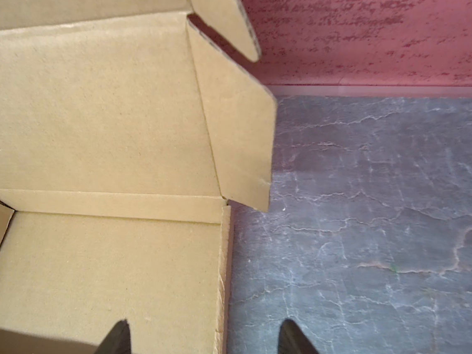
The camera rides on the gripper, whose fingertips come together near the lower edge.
Which way should I jog the tool to line it up with the paper box at (11, 64), left or right?
[A] left
[B] right
[A] left

find the forward offset of the paper box at (11, 64) from the fingertips along the gripper's axis
[A] 106 mm
[B] 214 mm
[A] 106 mm

vertical offset, wrist-cam image, gripper line to the paper box at (11, 64)
[A] 72 mm up
[B] 72 mm down
[A] 72 mm up

